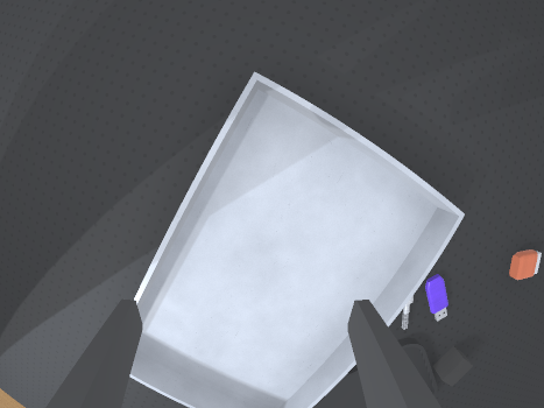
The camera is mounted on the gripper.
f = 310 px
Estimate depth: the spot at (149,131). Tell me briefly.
Roughly 21.5cm.
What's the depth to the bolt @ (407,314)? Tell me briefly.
Roughly 24.1cm from the viewpoint.
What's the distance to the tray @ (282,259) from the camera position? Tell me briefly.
It's 23.3cm away.
